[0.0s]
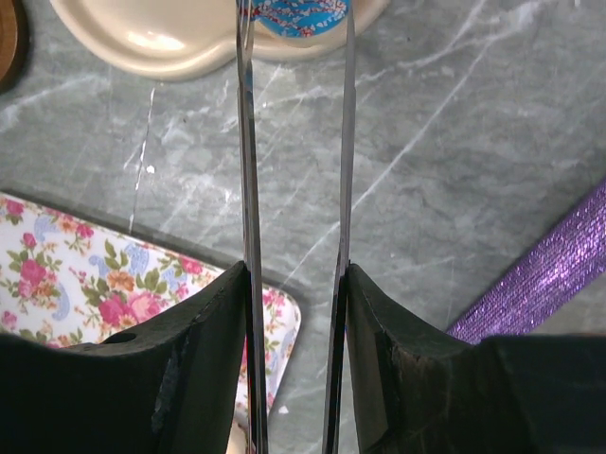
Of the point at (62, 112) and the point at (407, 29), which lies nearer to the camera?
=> the point at (407, 29)
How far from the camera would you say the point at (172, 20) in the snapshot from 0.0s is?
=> about 25.3 cm
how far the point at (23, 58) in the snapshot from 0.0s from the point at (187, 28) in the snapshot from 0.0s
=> about 13.3 cm
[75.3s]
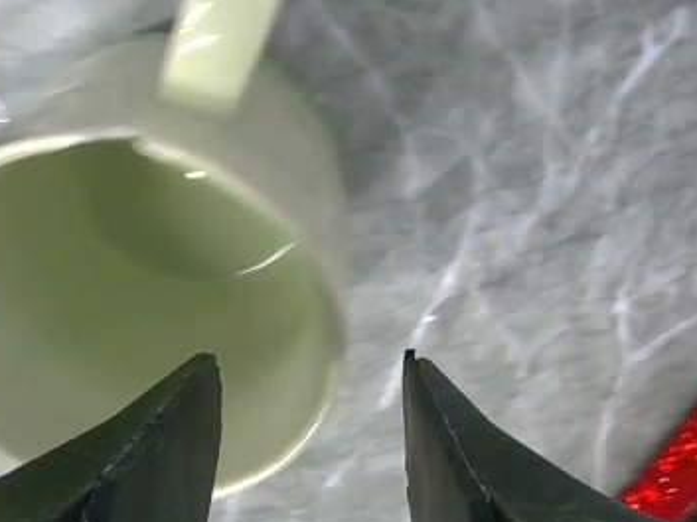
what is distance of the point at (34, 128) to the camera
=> about 13.4 cm
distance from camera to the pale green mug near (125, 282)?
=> about 22.5 cm
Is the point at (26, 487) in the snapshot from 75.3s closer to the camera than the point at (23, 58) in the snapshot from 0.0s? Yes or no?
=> yes
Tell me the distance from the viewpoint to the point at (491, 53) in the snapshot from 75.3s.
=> about 20.8 cm
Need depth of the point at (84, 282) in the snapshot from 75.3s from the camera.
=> about 21.2 cm
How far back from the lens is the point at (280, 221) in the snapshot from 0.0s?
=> about 29.3 cm
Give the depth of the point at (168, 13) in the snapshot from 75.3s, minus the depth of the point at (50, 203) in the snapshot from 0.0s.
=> -11.0 cm
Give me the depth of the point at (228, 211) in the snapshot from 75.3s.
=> about 23.0 cm
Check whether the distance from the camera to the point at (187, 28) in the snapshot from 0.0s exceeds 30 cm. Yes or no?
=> no
